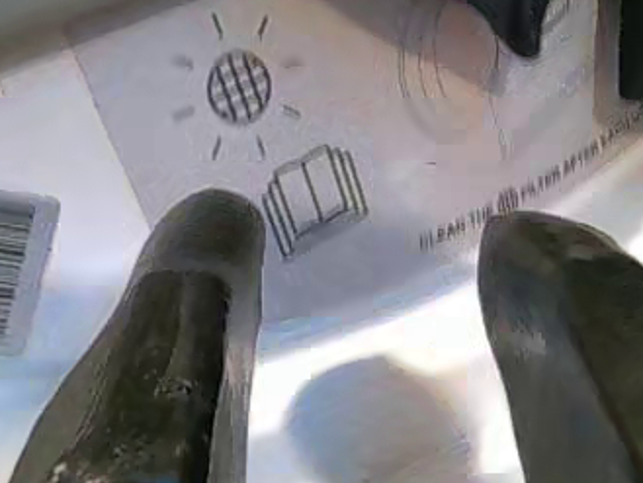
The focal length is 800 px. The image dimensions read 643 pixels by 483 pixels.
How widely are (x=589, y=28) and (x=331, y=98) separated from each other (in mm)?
65

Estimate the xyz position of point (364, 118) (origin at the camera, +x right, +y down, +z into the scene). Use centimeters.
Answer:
(0.9, -2.5, 15.8)

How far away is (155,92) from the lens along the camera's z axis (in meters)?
0.137

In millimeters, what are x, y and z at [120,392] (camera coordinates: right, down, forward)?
(-16, 12, 64)

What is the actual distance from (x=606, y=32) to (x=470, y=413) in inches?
3.56

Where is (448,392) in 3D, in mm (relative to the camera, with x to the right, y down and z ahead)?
(25, 30, 160)

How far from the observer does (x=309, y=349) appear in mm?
156

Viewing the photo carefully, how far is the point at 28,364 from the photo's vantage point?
13.5cm

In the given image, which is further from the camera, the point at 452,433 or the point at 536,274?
the point at 452,433

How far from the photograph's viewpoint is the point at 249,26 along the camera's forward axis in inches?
5.52

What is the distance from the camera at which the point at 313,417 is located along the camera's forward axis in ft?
0.491

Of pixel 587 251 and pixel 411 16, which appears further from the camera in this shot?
pixel 411 16

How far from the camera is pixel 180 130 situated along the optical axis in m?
0.141

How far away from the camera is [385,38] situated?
15.5 cm

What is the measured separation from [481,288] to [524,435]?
0.082ft

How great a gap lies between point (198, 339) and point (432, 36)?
110 millimetres

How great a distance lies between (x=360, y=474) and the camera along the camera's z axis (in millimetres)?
147

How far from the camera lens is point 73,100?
0.131 m

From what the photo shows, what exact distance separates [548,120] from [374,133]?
4.7cm

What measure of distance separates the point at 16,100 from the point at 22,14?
0.050 feet

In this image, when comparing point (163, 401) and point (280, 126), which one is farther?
point (280, 126)
